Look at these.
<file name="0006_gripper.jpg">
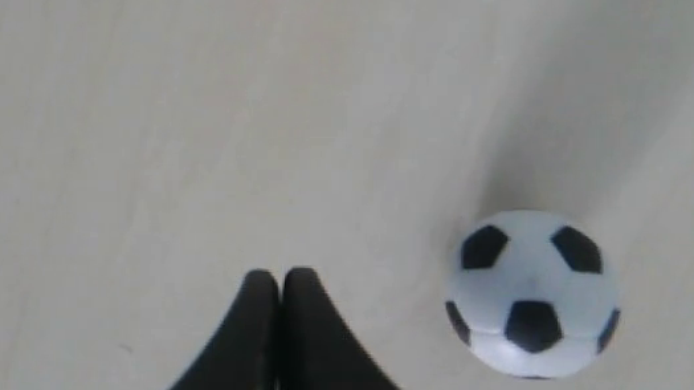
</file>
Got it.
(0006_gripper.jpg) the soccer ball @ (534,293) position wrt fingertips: 1.8 inches right, 0.1 inches up, 0.1 inches forward
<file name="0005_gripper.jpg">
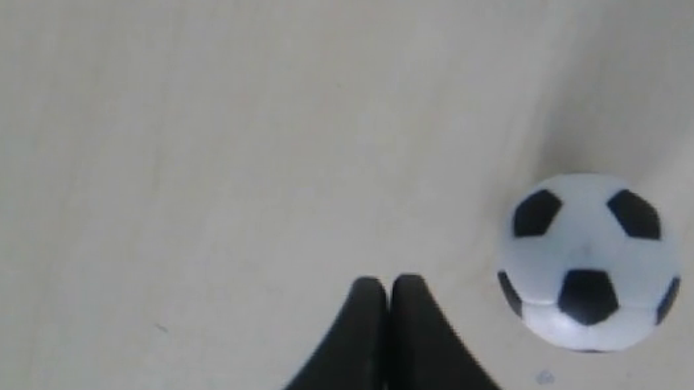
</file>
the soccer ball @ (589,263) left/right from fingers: 1.3 inches right
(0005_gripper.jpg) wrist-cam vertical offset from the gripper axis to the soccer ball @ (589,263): 0.6 inches up
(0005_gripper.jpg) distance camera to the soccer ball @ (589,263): 4.4 inches
